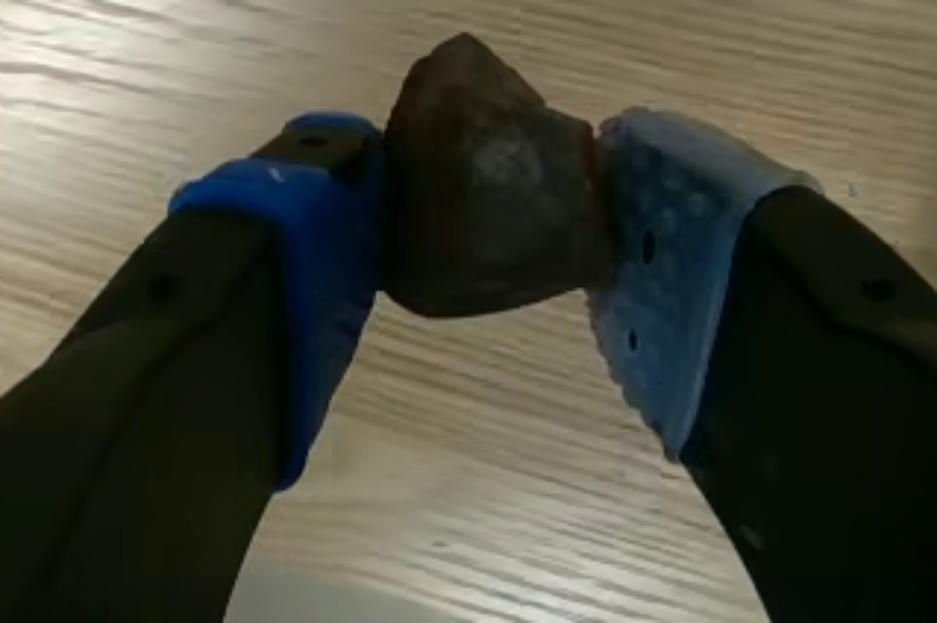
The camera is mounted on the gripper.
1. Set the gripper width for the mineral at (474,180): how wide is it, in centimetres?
2.4
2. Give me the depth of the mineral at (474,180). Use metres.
0.123
